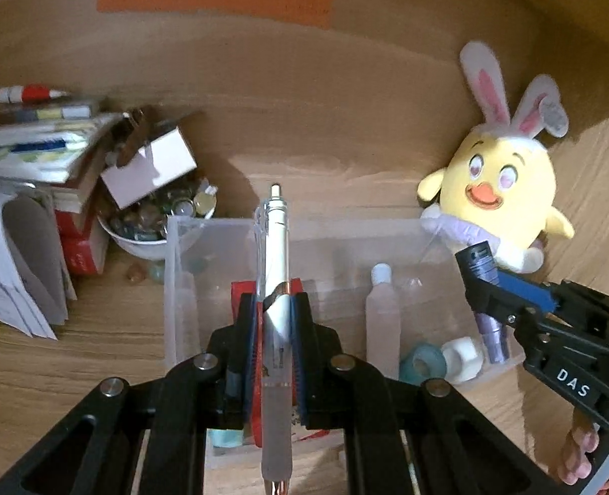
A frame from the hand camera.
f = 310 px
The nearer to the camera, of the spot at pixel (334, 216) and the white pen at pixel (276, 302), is the white pen at pixel (276, 302).
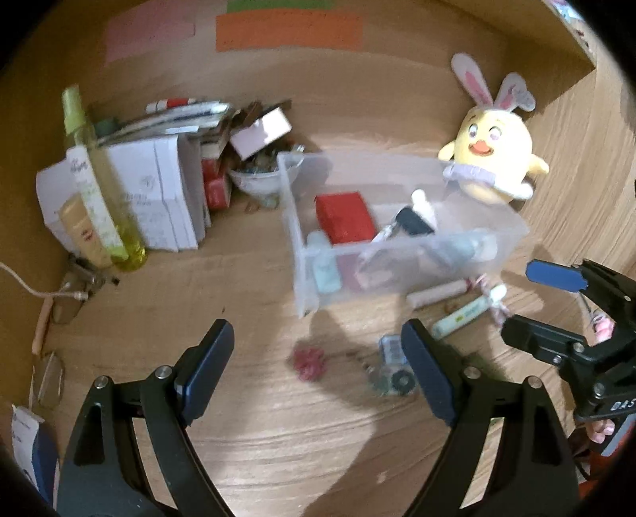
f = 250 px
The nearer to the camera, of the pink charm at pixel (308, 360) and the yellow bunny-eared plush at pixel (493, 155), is the pink charm.
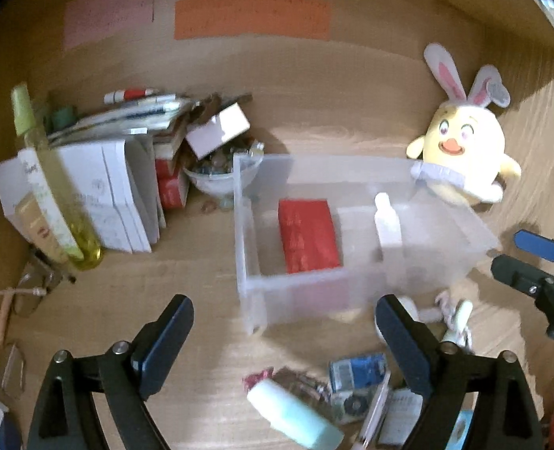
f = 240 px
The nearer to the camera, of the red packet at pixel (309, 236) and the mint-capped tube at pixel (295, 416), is the mint-capped tube.
